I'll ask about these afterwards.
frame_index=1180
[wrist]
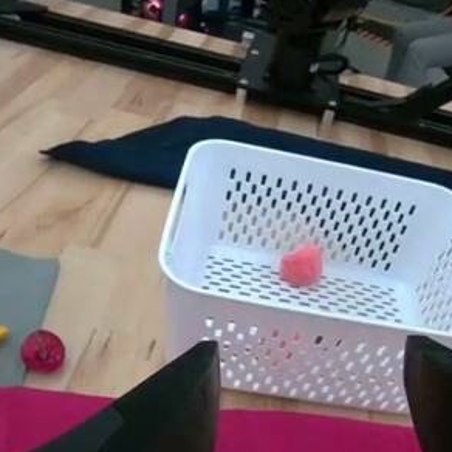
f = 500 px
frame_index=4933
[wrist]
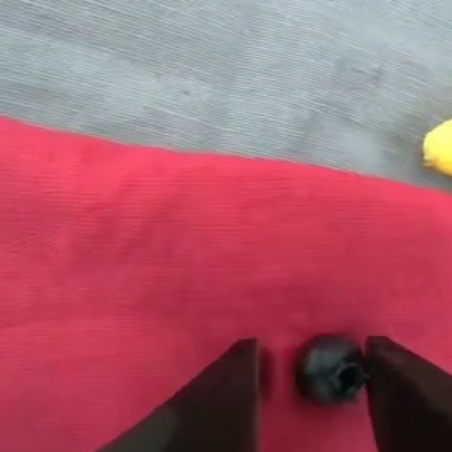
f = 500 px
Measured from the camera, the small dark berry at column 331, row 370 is 10.1 centimetres away.
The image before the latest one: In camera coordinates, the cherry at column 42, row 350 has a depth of 27.4 centimetres.
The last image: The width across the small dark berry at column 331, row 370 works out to 1.4 centimetres.
